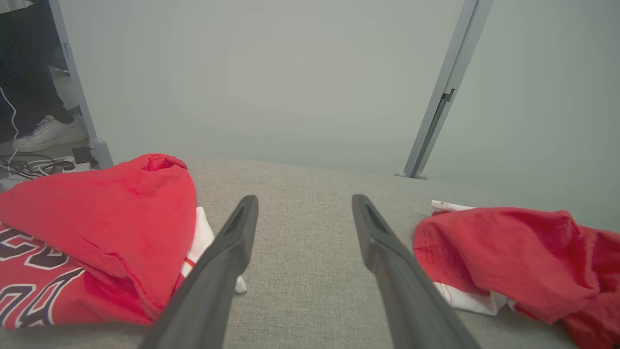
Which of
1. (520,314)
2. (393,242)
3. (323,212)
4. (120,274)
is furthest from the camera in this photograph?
(323,212)

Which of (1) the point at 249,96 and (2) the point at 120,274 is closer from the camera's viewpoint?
(2) the point at 120,274

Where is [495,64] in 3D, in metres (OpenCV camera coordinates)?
(0.489, -0.316, 0.610)

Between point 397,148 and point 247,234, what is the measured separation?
711 mm

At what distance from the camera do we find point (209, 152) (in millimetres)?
724

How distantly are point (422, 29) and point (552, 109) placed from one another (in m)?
0.467

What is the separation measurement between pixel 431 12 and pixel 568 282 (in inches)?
24.21

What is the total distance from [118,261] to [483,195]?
536 mm

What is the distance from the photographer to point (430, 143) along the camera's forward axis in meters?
0.725

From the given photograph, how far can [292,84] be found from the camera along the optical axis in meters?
0.631

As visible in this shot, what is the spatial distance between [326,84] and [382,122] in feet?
0.634

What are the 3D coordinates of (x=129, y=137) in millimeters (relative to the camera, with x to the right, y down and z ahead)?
(-552, -140, 703)

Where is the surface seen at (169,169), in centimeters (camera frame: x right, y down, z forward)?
(-19.4, -1.9, 32.2)

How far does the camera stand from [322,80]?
627 millimetres

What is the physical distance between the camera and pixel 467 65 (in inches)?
24.25

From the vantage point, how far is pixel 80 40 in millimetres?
564

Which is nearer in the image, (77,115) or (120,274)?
(120,274)

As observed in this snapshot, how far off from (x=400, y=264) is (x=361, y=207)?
2.9 cm

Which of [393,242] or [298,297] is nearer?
[393,242]

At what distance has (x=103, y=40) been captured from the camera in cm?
56.7

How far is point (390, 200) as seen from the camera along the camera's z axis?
362mm

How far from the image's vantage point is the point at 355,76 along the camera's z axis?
0.622 m

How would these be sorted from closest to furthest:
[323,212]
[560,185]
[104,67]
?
[323,212], [104,67], [560,185]
